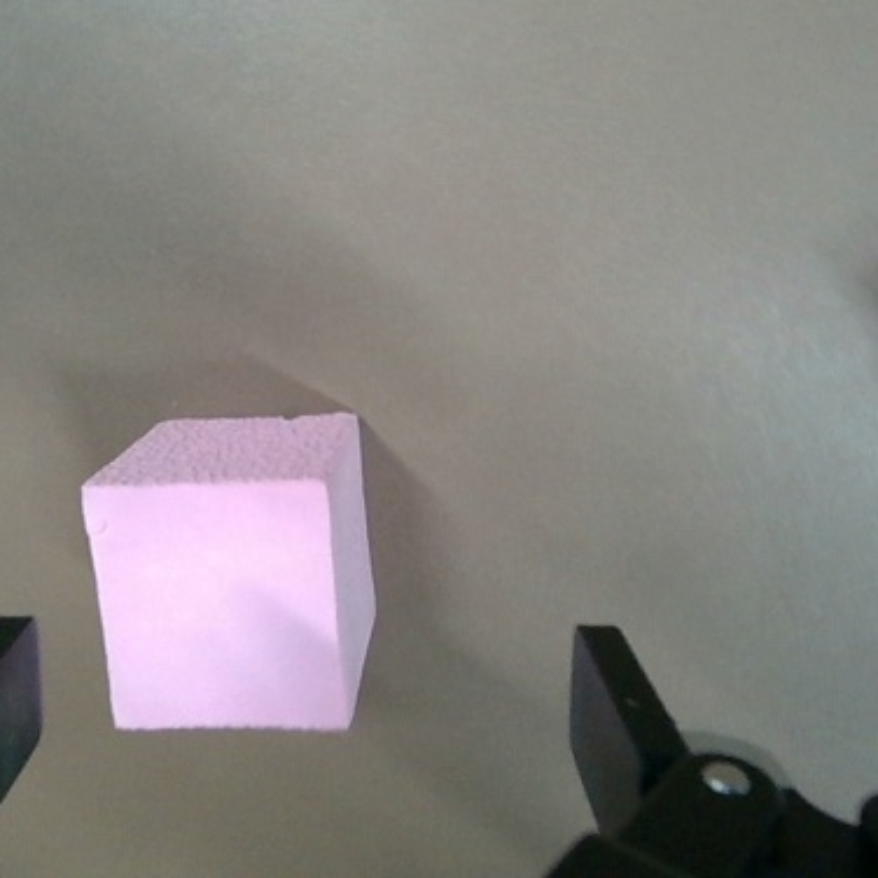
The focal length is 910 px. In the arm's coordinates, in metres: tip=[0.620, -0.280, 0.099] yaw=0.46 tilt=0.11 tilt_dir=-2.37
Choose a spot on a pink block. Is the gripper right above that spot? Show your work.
Pink block: at (225, 521)
Where the gripper would land: (342, 566)
Gap right in the picture ≈ -0.026 m
Gap up in the picture ≈ 0.013 m
Picture right, in the arm's axes = (cos(yaw), sin(yaw)) = (cos(0.46), sin(0.46)) = (0.896, 0.444)
Picture up, in the arm's axes = (-sin(yaw), cos(yaw)) = (-0.444, 0.896)
Move = gap right × picture right + gap up × picture up = -0.026 × (0.896, 0.444) + 0.013 × (-0.444, 0.896) = (-0.029, 0.000) m
Goal = tip + move = (0.620, -0.280) + (-0.029, 0.000) = (0.591, -0.280) m
Length of the move = √((-0.029)² + 0.000²) = 0.029 m
Lined up (within 0.02 m)? 0.029 ≥ 0.02, so no
